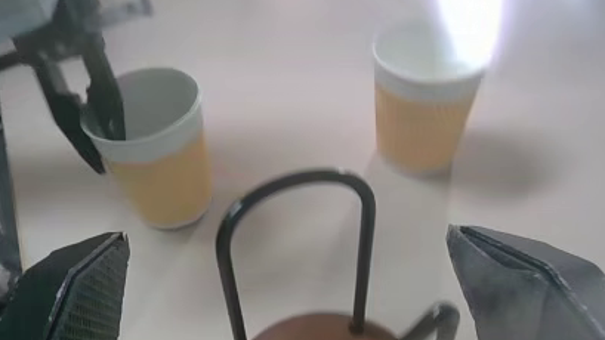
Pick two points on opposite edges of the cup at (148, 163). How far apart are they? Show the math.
Actual span ≈ 9.9 cm
Edges: (137, 71), (157, 228)
Span in the image = √((157 − 137)² + (228 − 71)²) = 158 px
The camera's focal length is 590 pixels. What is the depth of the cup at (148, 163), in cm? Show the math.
Distance from the camera = focal length × actual span / span in the image = 590 × 9.9 / 158 = 37.0 cm
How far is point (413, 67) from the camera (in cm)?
35.6
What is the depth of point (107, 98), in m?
0.343
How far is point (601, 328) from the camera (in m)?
0.065
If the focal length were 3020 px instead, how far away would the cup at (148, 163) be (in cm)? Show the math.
Distance from the camera = focal length × actual span / span in the image = 3020 × 9.9 / 158 = 189.2 cm
